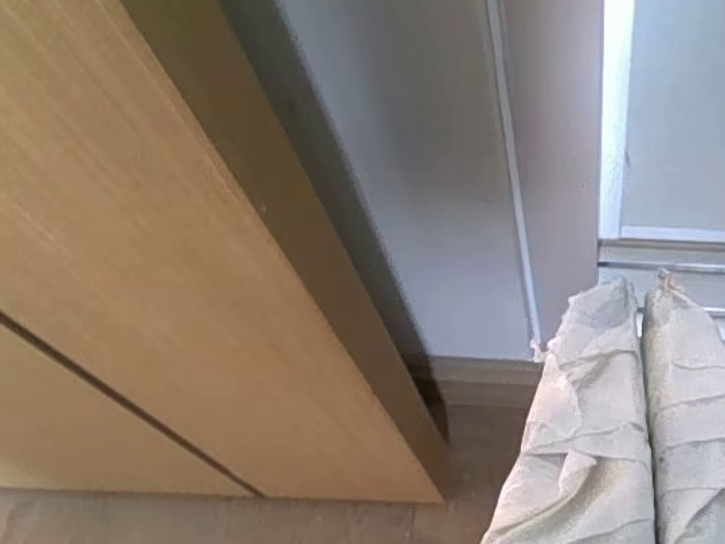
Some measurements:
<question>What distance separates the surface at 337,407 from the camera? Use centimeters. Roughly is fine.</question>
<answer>51</answer>
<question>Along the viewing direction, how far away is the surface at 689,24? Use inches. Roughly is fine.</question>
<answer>32</answer>
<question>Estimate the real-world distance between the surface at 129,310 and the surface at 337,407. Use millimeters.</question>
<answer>138</answer>
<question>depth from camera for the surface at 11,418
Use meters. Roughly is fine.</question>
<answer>0.60</answer>
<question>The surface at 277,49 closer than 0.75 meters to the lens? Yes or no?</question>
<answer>Yes</answer>
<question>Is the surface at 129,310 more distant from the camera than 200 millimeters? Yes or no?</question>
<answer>Yes</answer>
